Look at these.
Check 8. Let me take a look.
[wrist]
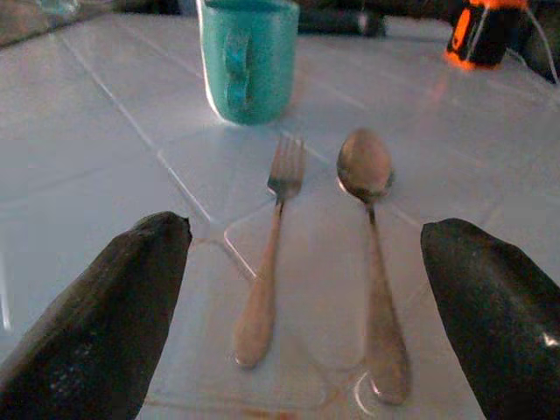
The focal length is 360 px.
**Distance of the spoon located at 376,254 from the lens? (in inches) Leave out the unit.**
7.6

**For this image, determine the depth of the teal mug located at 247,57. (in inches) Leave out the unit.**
10.3

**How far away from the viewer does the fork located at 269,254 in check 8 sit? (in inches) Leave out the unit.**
7.5

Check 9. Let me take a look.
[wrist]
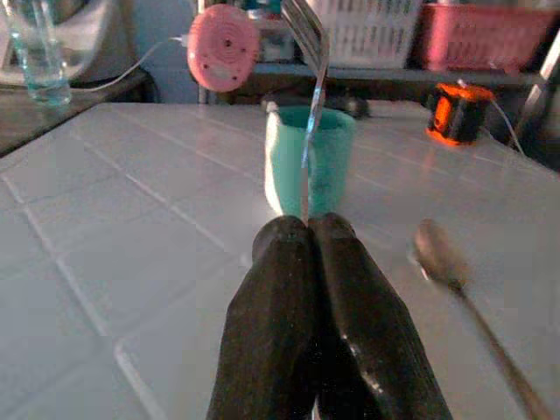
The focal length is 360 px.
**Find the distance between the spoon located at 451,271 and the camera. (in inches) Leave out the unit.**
10.1

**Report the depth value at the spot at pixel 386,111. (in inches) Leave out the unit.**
26.7

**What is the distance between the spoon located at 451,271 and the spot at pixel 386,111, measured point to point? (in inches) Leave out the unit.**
19.2

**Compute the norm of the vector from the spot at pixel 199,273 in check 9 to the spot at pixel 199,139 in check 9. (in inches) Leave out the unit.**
12.0

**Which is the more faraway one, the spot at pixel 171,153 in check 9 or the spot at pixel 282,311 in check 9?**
spot at pixel 171,153 in check 9

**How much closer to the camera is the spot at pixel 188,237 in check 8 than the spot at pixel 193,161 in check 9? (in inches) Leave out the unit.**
13.6

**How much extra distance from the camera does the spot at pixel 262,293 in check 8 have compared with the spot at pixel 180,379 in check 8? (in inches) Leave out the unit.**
1.3

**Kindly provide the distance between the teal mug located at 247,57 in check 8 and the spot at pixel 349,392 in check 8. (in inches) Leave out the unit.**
8.9

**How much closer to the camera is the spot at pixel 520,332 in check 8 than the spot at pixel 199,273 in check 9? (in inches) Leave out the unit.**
7.7

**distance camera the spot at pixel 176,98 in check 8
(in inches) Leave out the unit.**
14.0

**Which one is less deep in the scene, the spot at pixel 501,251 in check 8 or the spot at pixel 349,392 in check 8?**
spot at pixel 501,251 in check 8

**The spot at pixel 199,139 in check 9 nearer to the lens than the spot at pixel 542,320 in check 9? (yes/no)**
No

